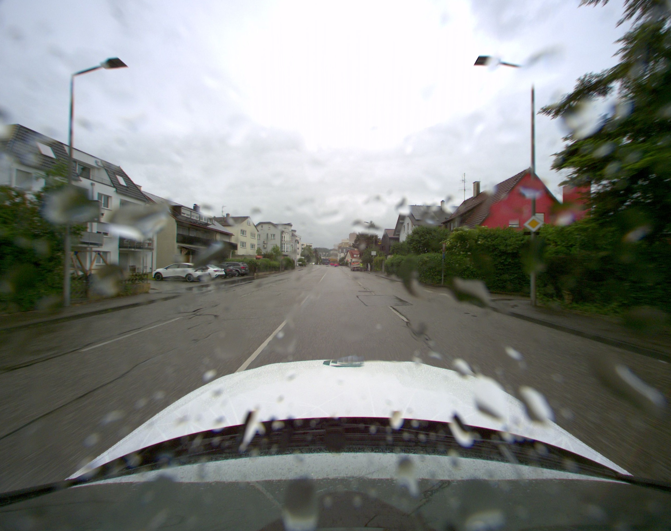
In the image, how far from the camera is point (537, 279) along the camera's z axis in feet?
28.9

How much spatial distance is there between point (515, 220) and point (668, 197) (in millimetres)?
18917

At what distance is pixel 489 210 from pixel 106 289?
26.1 m

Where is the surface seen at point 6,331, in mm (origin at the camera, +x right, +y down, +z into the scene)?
(-7976, 1592, 5994)

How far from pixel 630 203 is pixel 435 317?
507 cm

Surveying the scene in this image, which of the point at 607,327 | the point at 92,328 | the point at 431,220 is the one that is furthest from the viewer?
the point at 431,220

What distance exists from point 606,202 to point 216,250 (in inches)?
1783

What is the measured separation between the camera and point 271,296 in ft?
40.3

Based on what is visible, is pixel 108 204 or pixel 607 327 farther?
pixel 108 204

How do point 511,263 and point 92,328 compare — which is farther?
point 511,263

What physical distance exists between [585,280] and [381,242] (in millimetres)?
61844

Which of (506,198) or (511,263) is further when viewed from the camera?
(506,198)

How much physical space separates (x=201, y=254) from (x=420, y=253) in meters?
32.4

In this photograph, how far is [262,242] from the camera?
231ft

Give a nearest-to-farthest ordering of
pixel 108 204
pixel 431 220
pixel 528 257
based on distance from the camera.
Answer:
pixel 528 257 < pixel 108 204 < pixel 431 220

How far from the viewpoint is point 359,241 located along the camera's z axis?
74639mm

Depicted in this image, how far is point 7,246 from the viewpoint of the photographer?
740 cm

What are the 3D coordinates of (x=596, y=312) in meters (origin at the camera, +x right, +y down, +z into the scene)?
(7.01, 1.31, 6.88)

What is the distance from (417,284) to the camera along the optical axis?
61.2 feet

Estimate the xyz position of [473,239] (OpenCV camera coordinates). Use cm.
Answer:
(951, -175, 1789)

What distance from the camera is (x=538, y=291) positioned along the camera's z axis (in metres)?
9.27

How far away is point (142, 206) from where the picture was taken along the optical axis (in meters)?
29.5

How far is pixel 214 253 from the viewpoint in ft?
117
